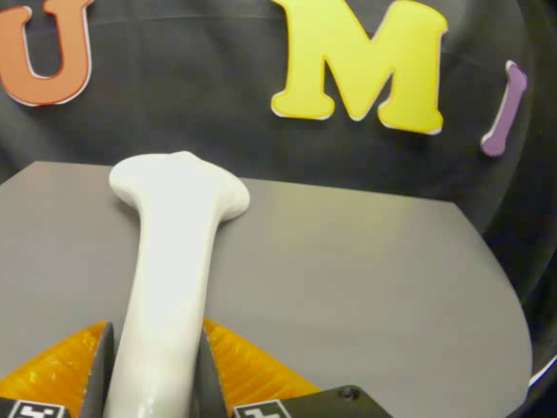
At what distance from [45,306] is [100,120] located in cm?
50.9

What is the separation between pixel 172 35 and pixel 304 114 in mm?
288

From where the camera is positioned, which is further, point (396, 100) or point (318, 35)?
point (396, 100)

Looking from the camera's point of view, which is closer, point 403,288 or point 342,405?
point 342,405

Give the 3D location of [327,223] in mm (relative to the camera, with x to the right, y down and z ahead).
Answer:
(44, 15, 272)

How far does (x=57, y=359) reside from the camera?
8.2cm

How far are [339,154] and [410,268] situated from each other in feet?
1.39

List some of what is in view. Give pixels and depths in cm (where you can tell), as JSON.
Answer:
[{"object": "grey table", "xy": [351, 285], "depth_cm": 20.8}, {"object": "white garment steamer", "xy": [164, 285]}, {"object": "black cloth wall", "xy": [159, 46], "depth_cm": 44.6}]

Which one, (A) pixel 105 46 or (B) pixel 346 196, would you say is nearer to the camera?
(B) pixel 346 196

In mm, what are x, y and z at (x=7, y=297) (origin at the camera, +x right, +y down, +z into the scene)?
(-157, 66, 127)

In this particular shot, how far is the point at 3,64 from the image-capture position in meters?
0.38

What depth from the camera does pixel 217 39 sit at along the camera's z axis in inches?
17.92

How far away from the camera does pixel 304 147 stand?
60.4 cm

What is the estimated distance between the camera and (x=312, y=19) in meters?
0.45

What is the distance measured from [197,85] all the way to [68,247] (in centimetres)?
42.9

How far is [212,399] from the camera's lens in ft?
0.27

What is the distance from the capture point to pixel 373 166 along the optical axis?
64.5 centimetres

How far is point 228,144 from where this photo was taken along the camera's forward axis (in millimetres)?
580
